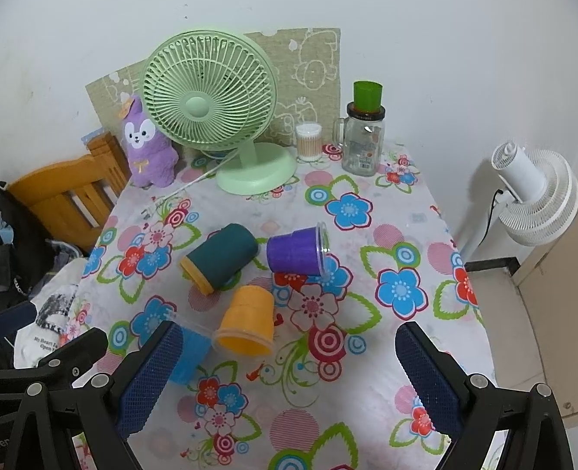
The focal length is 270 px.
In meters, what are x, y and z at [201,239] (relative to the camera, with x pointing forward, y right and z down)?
(0.452, -0.153, 0.007)

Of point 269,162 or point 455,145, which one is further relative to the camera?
point 455,145

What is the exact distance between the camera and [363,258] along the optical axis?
39.6cm

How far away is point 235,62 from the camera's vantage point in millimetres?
289

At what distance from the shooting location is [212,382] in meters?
0.294

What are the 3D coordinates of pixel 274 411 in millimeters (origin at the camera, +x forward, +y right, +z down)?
(266, -17, 208)

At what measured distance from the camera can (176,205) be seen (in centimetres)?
52.1

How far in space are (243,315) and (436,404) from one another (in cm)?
24.3

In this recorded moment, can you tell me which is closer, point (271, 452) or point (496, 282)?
point (271, 452)

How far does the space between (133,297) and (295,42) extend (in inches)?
22.26

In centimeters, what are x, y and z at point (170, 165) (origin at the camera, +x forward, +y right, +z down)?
(54.9, -26.7, -16.1)

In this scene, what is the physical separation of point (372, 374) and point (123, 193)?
661mm

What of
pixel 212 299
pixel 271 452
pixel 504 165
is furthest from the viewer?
pixel 504 165

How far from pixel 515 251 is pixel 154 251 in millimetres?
1538

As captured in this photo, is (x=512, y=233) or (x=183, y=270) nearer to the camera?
(x=183, y=270)

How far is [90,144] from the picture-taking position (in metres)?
0.511

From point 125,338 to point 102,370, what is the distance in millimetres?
69

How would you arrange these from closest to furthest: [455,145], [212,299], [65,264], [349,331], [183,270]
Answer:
[349,331], [212,299], [183,270], [455,145], [65,264]

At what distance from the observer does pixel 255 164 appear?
1.769ft

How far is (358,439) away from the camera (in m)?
0.233

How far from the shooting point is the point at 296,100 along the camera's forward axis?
1.776 ft

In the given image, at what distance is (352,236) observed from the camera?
1.397 ft

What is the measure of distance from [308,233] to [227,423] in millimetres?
265
